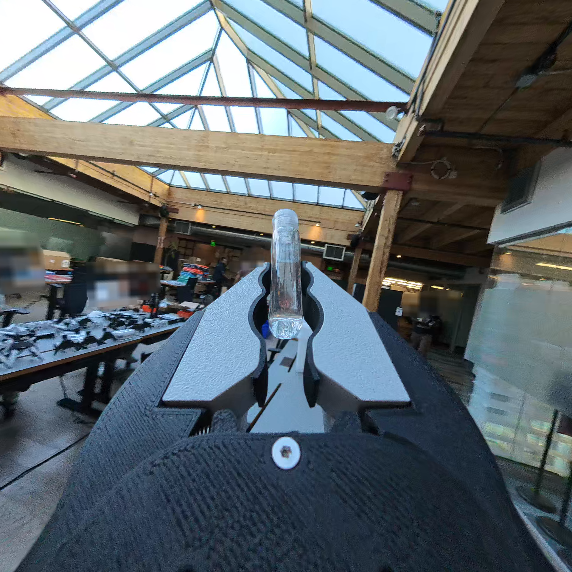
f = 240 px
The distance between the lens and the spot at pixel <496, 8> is 133 centimetres.
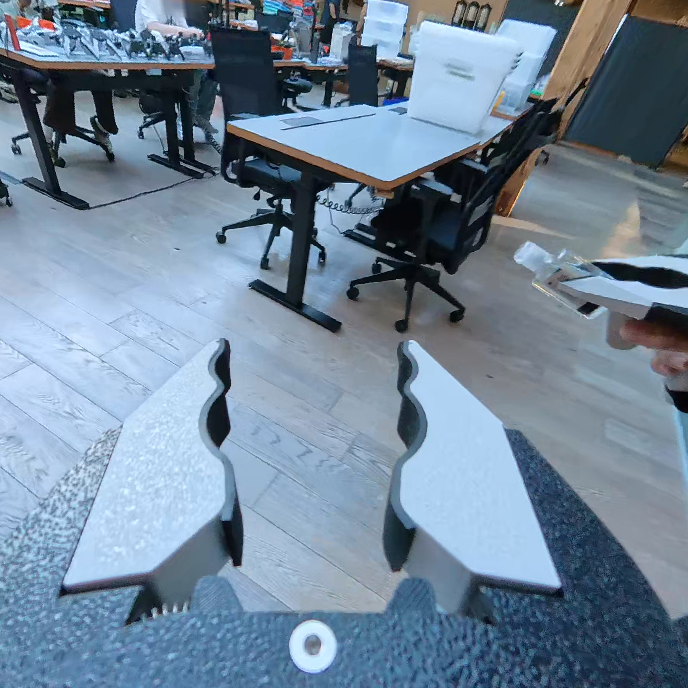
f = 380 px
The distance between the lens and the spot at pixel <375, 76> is 325 centimetres.
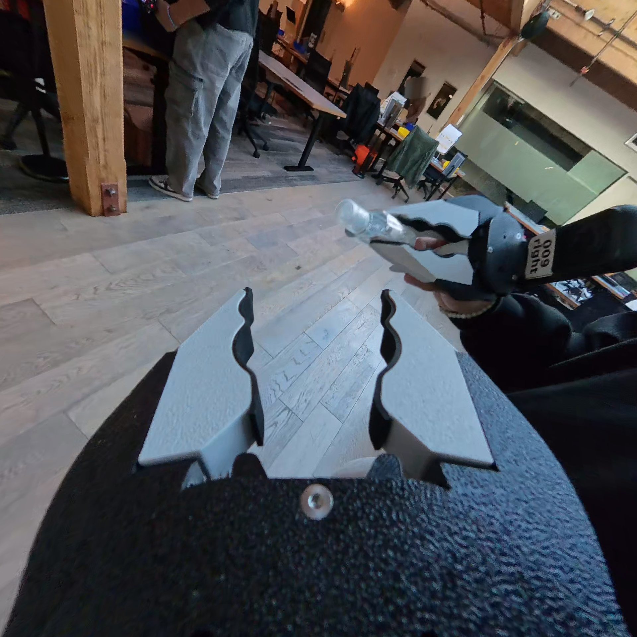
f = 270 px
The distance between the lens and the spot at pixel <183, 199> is 190 centimetres.
